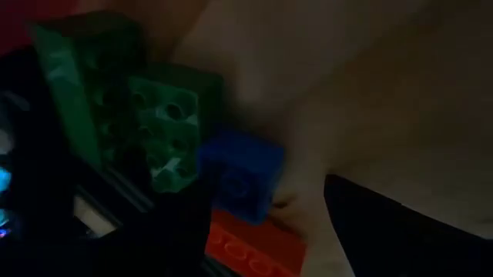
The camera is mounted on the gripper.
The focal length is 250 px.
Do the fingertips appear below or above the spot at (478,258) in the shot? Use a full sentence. In the shot, the fingertips are above the spot at (478,258).
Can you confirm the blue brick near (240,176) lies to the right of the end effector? no
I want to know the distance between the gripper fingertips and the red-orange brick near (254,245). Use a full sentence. The red-orange brick near (254,245) is located 0.040 metres from the end effector's fingertips.
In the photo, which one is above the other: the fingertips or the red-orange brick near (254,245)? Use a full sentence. In the photo, the fingertips are above the red-orange brick near (254,245).
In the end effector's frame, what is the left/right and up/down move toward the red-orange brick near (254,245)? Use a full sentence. To line the gripper up with the red-orange brick near (254,245) in its own frame, it should move 0.007 metres left and 0.039 metres down.
